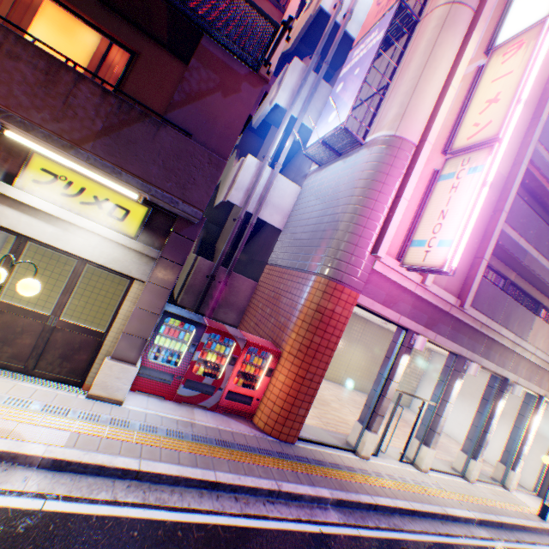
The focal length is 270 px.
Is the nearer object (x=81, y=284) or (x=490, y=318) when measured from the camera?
(x=81, y=284)

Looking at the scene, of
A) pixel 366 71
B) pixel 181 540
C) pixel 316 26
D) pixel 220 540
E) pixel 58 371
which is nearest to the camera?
pixel 181 540

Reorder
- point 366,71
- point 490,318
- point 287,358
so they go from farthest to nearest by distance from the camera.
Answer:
point 490,318 → point 366,71 → point 287,358

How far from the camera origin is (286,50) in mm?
15461

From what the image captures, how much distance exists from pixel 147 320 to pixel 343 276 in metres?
5.02

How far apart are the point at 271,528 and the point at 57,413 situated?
4.27m

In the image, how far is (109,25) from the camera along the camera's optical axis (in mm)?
5449

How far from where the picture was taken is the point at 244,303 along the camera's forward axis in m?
11.8

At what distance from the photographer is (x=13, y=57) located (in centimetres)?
401

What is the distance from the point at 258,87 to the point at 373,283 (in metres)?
5.65

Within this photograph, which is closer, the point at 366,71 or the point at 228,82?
the point at 228,82

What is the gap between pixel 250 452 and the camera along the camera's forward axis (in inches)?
245

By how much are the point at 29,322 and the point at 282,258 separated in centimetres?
751

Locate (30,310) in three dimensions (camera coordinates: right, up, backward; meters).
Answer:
(-4.71, -0.69, -5.30)

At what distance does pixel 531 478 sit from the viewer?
43.0 ft

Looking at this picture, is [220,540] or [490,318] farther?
[490,318]

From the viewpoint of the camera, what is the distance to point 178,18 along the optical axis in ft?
16.2

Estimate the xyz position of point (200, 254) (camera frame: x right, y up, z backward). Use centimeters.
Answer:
(-415, 113, -1535)

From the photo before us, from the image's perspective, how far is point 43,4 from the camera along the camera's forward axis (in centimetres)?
534

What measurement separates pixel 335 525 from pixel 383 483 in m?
2.76

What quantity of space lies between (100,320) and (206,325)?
3.78m

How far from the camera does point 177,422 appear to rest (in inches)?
241

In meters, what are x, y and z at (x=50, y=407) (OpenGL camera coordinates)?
(-4.01, -2.38, -4.90)
